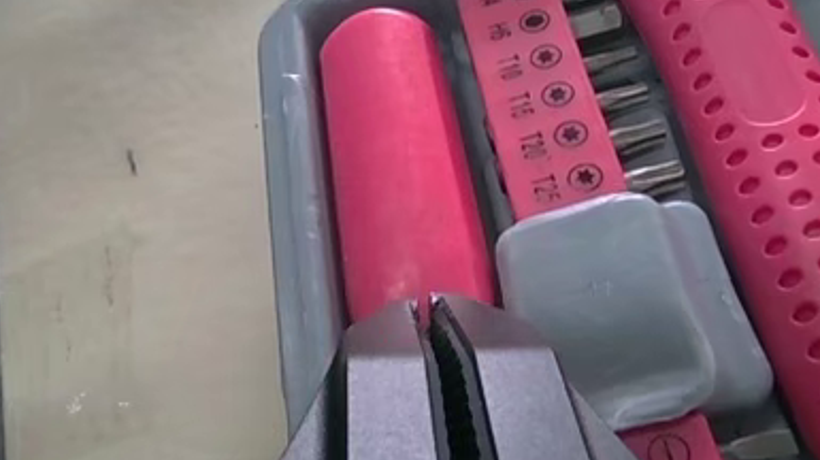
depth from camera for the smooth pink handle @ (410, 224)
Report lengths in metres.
It's 0.116 metres away.
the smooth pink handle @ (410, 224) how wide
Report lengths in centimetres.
Just about 2.0 centimetres.
